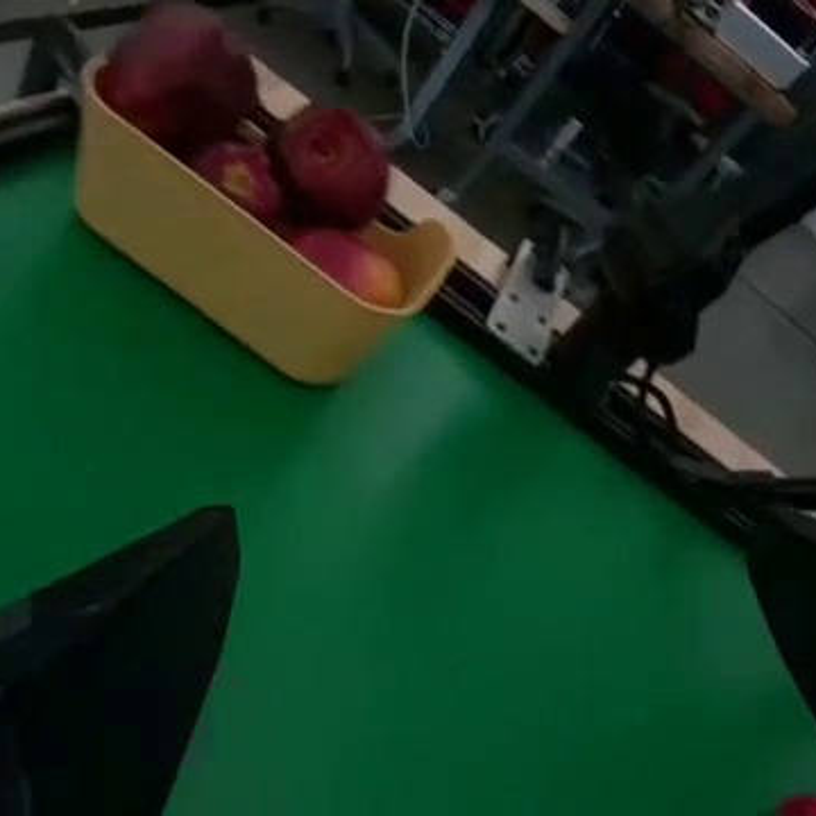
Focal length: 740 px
Along where the gripper points, the separation between its tips and the apples near (327,159) is thirty-three centimetres.
For alignment with the apples near (327,159), the direction of travel is left.
